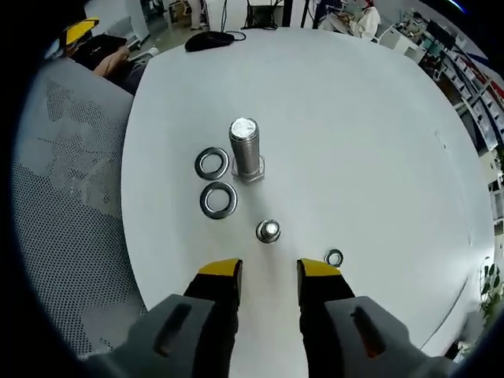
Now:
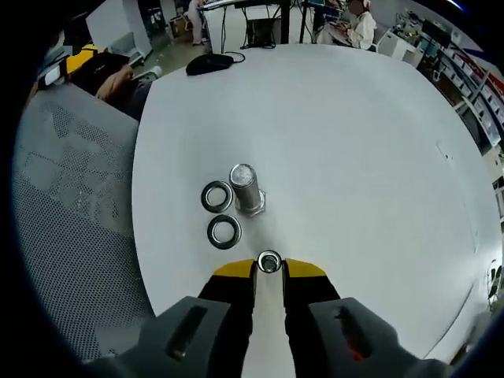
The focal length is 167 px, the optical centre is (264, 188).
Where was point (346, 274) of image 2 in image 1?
[349, 251]
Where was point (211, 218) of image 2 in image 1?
[205, 186]
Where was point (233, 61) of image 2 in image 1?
[234, 39]
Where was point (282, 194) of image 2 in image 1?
[282, 162]
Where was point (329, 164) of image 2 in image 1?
[331, 137]
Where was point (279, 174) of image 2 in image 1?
[279, 142]
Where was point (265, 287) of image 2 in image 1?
[263, 262]
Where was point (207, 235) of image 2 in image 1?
[200, 204]
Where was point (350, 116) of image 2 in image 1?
[351, 95]
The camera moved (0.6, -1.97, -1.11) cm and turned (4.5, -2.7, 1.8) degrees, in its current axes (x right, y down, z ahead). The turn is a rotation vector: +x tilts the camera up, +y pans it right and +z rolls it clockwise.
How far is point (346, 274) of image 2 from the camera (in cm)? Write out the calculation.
Same point in image 1: (349, 251)
Lens distortion: too large to triangulate
Depth by eye ≈ 13.8 cm
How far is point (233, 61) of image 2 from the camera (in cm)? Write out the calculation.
Same point in image 1: (234, 39)
Lens distortion: too large to triangulate
Depth by eye ≈ 28.8 cm
